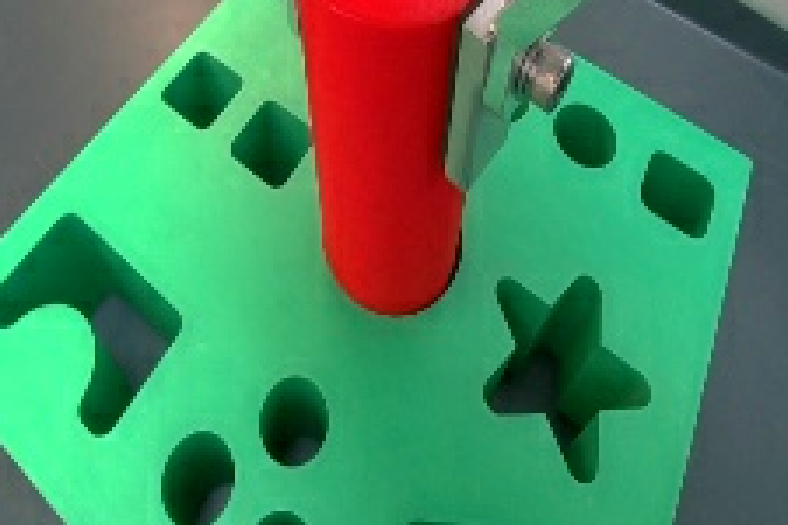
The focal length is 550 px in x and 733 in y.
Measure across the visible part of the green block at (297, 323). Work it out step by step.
Physical size ≈ 24.1 cm
Edge pixels: (13, 228), (687, 453)
Apparent size = √((687 - 13)² + (453 - 228)²) = 711 px
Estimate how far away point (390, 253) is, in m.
0.167
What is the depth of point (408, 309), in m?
0.189
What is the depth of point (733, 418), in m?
0.231
